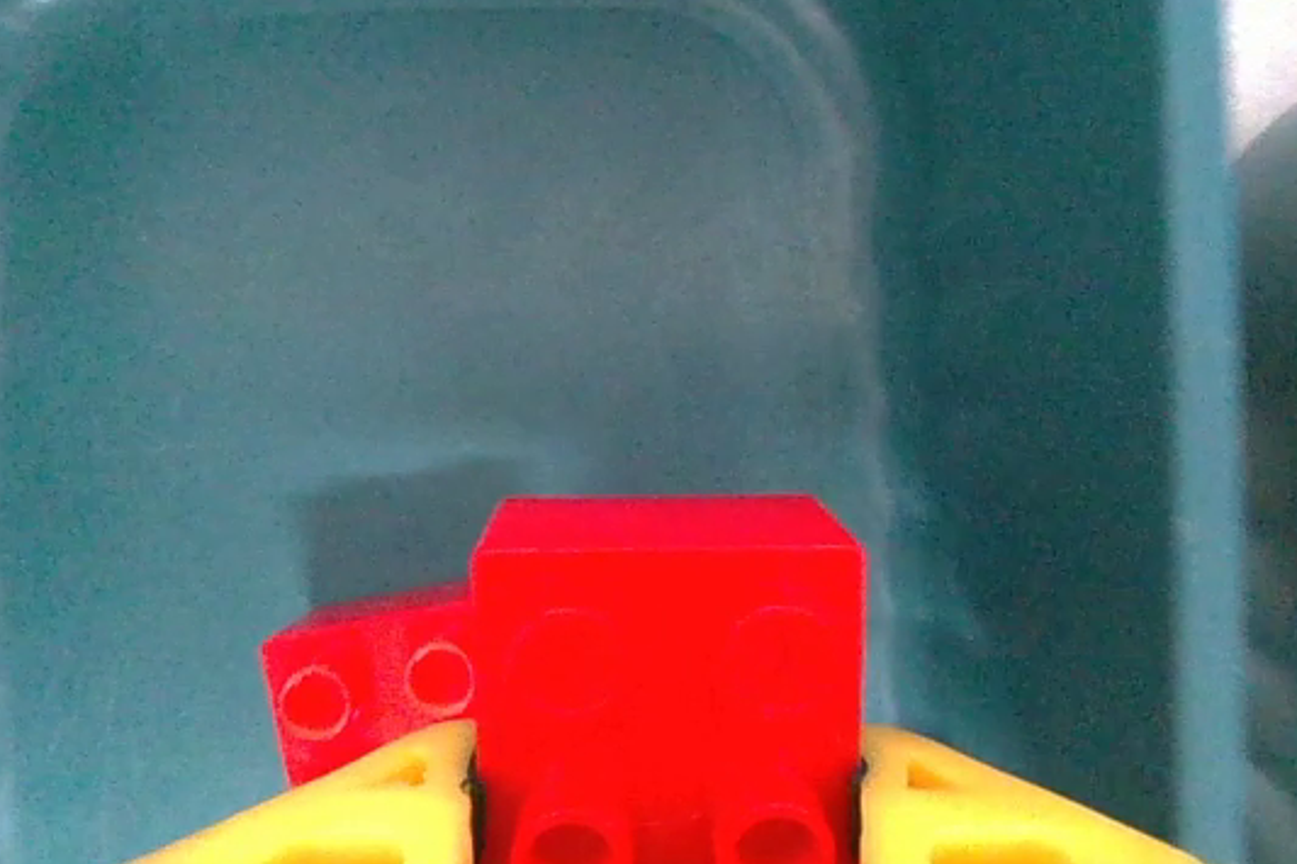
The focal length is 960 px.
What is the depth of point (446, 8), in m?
0.139
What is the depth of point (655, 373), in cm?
14.2
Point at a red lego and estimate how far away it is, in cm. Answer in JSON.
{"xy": [670, 643], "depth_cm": 7.4}
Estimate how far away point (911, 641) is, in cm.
13.6
